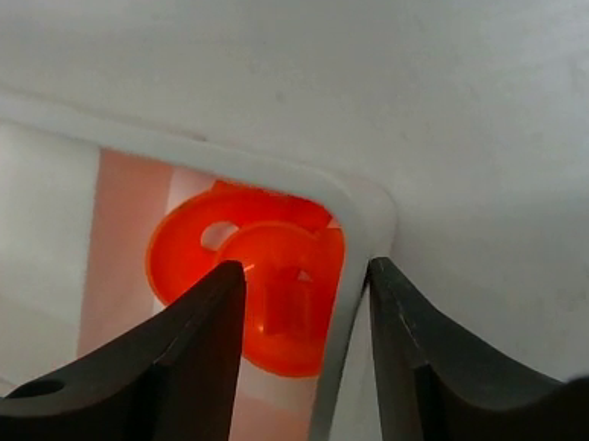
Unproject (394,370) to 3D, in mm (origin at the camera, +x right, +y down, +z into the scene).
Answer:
(16, 23, 93)

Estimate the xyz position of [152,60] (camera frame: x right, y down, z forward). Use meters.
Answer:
(-0.051, -0.058, 0.217)

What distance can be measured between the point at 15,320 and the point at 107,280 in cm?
5.6

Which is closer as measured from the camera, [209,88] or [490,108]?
[490,108]

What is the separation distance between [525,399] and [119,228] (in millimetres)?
174

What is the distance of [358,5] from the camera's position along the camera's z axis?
182 millimetres

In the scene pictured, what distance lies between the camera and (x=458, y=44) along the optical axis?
0.171m

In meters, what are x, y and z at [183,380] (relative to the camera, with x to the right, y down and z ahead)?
(-0.016, 0.023, 0.089)

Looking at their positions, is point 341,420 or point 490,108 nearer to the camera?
point 490,108

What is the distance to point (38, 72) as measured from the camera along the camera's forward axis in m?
0.240

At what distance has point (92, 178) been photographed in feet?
0.752

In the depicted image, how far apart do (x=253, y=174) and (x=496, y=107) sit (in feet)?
0.240

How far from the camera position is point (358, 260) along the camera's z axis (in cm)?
14.0

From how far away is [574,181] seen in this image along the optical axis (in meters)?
0.162

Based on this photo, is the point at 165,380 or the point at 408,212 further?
the point at 408,212

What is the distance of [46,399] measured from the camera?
0.227ft

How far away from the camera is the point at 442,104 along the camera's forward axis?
175 millimetres

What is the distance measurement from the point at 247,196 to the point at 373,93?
0.050 metres

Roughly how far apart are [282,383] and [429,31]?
125mm

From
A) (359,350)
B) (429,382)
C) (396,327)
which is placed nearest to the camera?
(429,382)

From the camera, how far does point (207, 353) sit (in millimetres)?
105

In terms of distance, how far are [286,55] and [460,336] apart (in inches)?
5.02

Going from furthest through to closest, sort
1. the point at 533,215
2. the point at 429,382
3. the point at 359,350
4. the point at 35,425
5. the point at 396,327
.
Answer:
1. the point at 359,350
2. the point at 533,215
3. the point at 396,327
4. the point at 429,382
5. the point at 35,425
